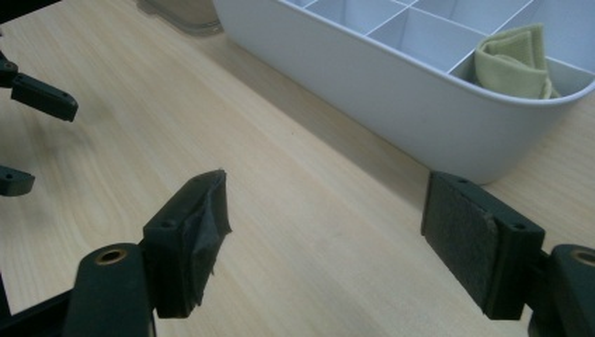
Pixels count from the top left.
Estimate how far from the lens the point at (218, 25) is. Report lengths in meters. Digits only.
0.331

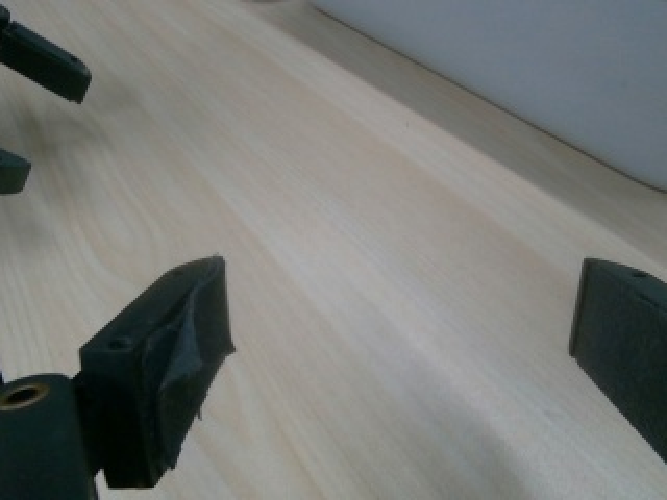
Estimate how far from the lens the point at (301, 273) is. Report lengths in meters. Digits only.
0.190

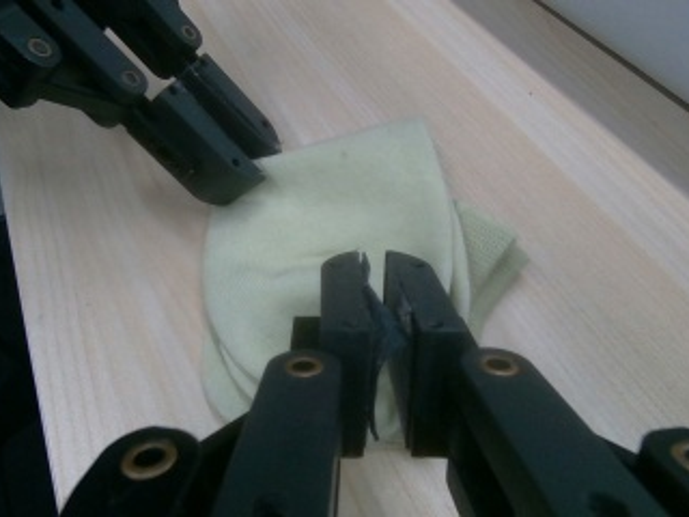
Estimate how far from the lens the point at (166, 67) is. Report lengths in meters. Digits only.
0.154

